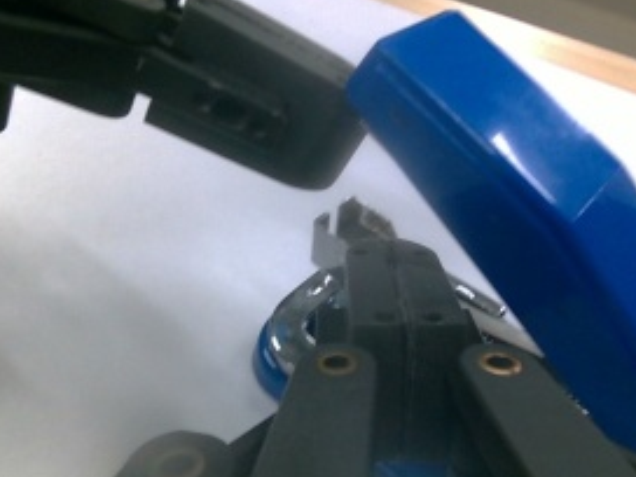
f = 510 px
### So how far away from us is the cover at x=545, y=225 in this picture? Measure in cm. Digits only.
8.0

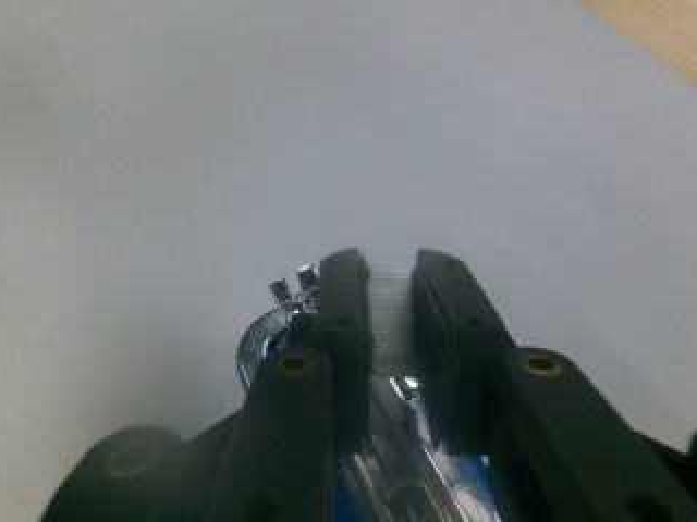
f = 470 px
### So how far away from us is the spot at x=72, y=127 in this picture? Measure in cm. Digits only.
23.8

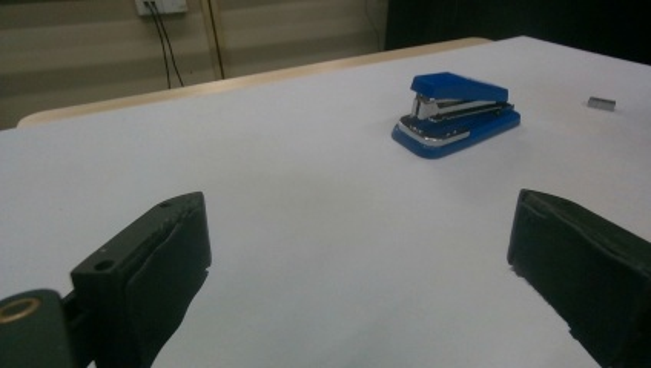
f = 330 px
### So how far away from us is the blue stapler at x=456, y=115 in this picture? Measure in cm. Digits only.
29.8

